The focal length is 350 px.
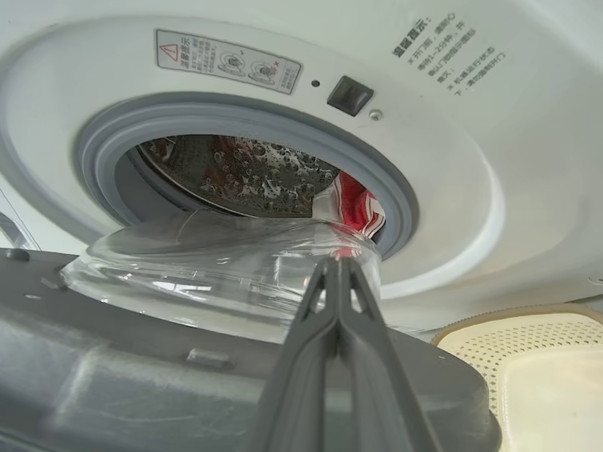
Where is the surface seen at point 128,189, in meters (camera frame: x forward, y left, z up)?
(0.341, 0.160, 0.034)

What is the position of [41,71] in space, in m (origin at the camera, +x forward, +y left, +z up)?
(0.229, 0.157, 0.093)

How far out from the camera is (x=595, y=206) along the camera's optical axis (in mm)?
243

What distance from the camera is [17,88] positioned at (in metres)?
0.241

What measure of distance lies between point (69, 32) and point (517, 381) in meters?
0.645

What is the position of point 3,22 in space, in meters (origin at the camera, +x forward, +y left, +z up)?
(0.198, 0.156, 0.106)

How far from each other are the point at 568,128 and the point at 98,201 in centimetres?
36.5

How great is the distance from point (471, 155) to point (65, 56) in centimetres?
25.4

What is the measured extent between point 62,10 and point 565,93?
0.839 feet

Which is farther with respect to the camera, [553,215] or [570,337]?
[570,337]

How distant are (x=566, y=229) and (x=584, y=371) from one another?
0.291 meters

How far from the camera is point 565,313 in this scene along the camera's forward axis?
0.358 metres

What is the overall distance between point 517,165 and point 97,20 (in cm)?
25.6

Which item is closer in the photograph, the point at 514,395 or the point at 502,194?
the point at 502,194

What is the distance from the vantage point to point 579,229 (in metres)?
0.270

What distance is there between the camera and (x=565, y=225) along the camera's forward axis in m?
0.269

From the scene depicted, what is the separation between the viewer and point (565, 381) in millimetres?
441

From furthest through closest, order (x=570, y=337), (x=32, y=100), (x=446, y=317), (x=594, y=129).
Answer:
(x=446, y=317) > (x=570, y=337) > (x=32, y=100) > (x=594, y=129)

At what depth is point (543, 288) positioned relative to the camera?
0.384m

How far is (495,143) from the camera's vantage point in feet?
0.704

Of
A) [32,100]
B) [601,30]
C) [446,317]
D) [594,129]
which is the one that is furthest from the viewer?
[446,317]

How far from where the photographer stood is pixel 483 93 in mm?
186

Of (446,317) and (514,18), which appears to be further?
(446,317)
